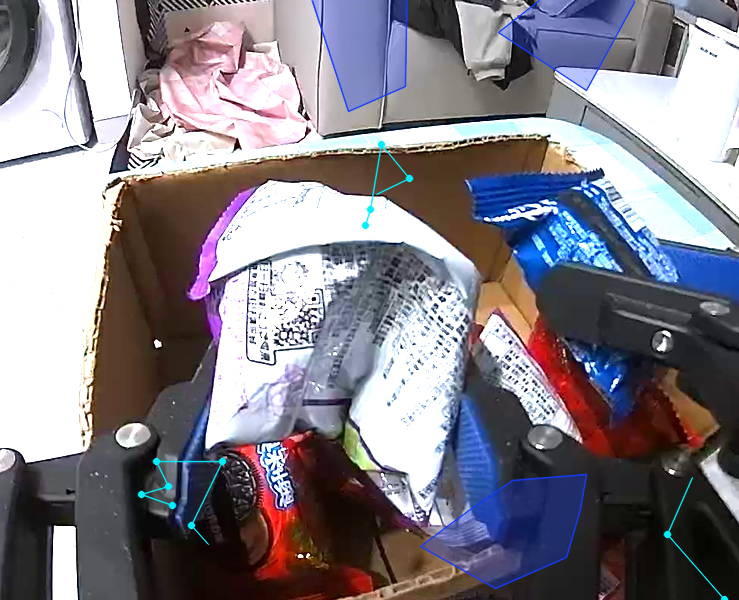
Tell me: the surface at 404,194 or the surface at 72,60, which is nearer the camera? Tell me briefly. The surface at 404,194, I think.
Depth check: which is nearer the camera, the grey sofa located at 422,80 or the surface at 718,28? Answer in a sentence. The closer one is the surface at 718,28.
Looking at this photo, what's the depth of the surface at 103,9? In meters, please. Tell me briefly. Maybe 1.108 m.
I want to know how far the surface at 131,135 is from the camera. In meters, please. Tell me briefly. Looks like 1.298 m.
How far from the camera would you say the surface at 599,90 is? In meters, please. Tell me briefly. Maybe 0.952 m.
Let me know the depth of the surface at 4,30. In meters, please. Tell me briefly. Somewhere near 1.002 m.
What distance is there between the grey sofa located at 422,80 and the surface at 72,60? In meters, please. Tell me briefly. Around 1.157 m, point to point.
